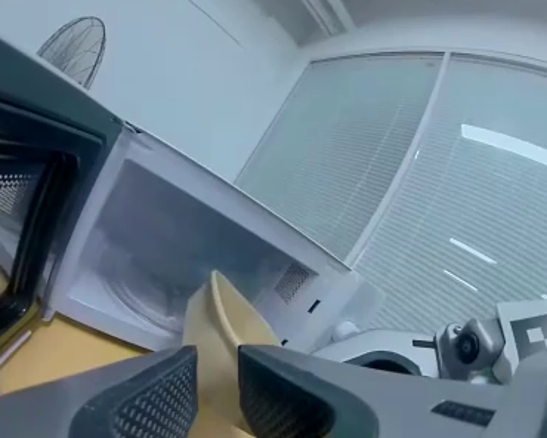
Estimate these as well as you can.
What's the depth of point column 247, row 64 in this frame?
about 1.68m
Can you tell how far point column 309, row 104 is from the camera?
about 1.62m
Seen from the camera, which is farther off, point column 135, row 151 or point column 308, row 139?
point column 308, row 139
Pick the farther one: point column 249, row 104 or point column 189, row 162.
point column 249, row 104
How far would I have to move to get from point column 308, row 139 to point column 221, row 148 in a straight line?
about 0.67m
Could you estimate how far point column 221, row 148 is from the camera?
about 1.70m
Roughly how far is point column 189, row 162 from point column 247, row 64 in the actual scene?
about 1.92m
